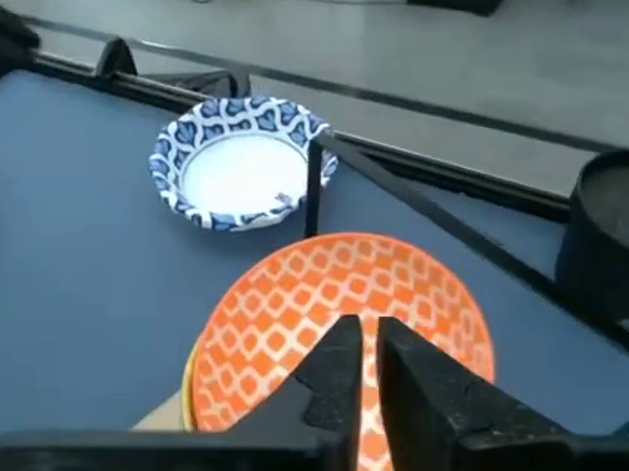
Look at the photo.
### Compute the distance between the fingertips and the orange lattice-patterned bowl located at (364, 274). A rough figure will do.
11cm

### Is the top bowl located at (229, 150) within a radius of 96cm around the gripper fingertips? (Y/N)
Y

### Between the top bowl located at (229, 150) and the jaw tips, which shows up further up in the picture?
the top bowl located at (229, 150)

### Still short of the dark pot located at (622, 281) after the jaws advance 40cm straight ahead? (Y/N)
N

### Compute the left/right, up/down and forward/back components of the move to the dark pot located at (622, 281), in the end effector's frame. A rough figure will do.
right 21cm, down 9cm and forward 23cm

